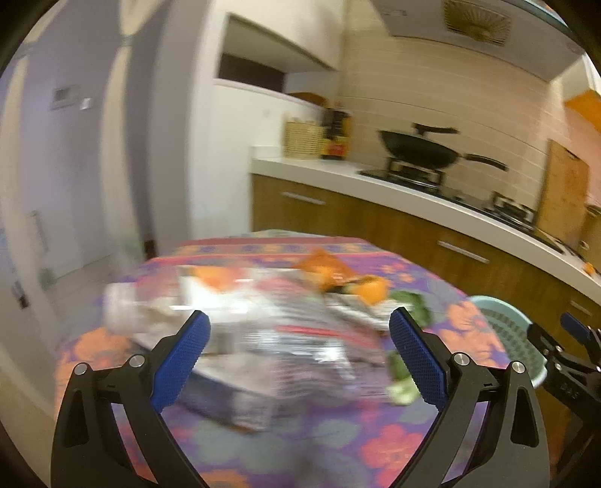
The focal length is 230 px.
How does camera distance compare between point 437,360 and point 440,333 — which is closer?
point 437,360

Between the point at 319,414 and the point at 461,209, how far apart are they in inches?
20.99

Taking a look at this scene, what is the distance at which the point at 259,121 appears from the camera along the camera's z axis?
2.290 feet

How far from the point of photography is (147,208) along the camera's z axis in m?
0.78

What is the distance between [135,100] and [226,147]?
45.0cm

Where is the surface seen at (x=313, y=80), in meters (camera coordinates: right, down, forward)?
(0.071, -0.945, 1.051)

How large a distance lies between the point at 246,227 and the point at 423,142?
2.244ft

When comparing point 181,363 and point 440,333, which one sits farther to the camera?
point 440,333

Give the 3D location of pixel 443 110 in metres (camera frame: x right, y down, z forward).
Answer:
(0.663, -0.642, 0.779)

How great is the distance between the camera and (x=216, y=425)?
0.14 meters

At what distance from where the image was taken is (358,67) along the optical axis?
35.52 inches

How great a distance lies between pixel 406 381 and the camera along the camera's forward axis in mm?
182

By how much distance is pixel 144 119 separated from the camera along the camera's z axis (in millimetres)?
611

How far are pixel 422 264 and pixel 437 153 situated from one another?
1.218 feet

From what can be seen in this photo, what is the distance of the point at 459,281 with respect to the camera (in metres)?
0.50

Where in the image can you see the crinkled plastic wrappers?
[286, 330]

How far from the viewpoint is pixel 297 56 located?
2.628 feet

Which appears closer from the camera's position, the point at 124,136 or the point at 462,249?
the point at 462,249
